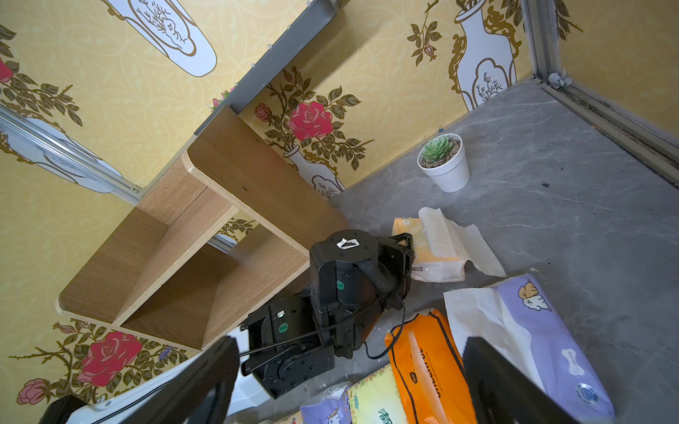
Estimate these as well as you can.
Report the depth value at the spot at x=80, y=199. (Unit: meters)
0.710 meters
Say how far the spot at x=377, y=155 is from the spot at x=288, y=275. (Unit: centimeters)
46.7 centimeters
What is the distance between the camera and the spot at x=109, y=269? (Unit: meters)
0.428 meters
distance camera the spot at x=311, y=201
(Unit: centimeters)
55.4 centimeters
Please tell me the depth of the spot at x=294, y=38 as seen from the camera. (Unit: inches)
16.5 inches
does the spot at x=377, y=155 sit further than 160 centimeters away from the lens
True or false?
False
